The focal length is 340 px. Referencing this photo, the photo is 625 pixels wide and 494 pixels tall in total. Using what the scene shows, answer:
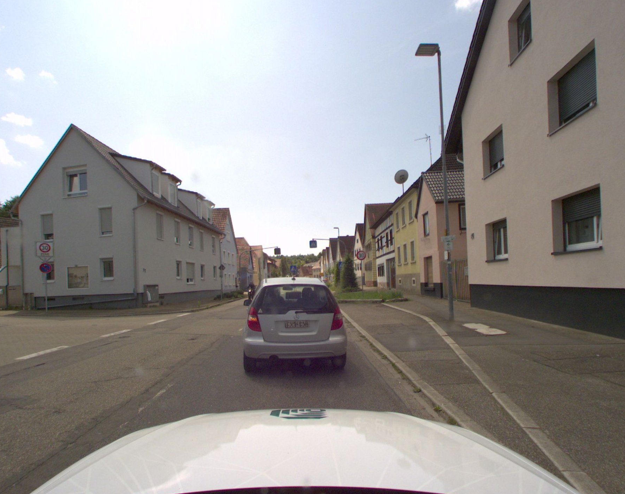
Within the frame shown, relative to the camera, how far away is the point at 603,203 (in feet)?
23.1

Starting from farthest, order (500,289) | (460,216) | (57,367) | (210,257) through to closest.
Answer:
(210,257)
(460,216)
(500,289)
(57,367)

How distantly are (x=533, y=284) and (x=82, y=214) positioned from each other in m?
23.0

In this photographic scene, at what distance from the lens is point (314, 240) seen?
3990 cm

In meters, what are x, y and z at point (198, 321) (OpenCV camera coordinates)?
(-4.51, 2.90, 12.90)

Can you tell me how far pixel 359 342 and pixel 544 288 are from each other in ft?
16.1

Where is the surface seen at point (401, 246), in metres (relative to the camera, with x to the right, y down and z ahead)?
(7.10, 0.09, 28.19)

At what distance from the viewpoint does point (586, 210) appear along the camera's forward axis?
25.6 ft

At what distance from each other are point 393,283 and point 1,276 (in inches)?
1358

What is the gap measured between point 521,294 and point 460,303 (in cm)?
477

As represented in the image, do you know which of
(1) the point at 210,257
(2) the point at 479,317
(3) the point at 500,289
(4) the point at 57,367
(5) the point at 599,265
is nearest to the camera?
(4) the point at 57,367

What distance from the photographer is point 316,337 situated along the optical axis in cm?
539

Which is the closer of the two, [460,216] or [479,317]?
[479,317]

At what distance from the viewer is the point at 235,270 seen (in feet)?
140

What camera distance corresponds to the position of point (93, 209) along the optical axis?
797 inches

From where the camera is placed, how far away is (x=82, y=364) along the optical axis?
19.7 ft

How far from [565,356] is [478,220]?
7797mm

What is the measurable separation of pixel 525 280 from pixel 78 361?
11032 millimetres

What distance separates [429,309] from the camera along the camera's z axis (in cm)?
1352

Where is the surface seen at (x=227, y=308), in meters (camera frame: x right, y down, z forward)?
(-5.01, 3.58, 19.17)

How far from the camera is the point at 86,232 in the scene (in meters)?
20.2

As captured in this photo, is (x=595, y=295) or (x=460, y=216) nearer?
(x=595, y=295)

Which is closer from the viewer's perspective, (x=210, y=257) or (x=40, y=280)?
(x=40, y=280)
